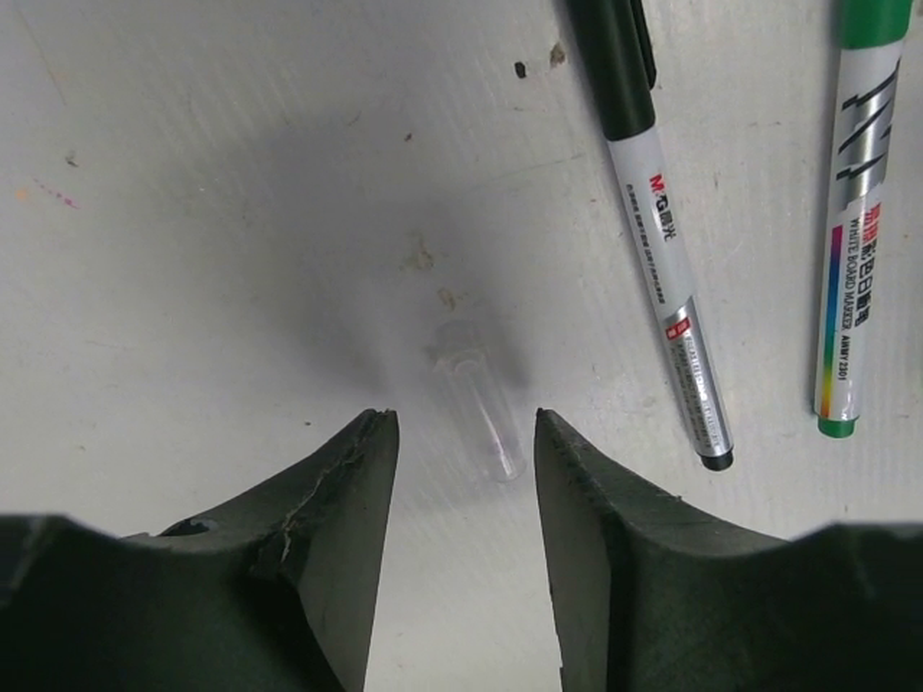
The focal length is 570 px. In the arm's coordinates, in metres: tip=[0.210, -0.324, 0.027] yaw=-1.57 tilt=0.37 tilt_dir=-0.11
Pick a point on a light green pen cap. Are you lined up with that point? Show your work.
Light green pen cap: pixel (860, 25)
Going straight down, the gripper lands at: (461, 396)
Error right in the image ≈ 0.075 m
Error up in the image ≈ 0.090 m
Image right, in the arm's axes = (cos(yaw), sin(yaw)) = (cos(-1.57), sin(-1.57)) = (0.001, -1.000)
Image up, in the arm's axes = (-sin(yaw), cos(yaw)) = (1.000, 0.001)
Move = error right * image right + error up * image up = 0.075 * (0.001, -1.000) + 0.090 * (1.000, 0.001) = (0.090, -0.075) m
Goal = tip + move = (0.210, -0.324) + (0.090, -0.075) = (0.300, -0.399) m
Length of the move = sqrt(0.090^2 + (-0.075)^2) = 0.117 m
Lined up (within 0.02 m)? 0.117 >= 0.02, so no
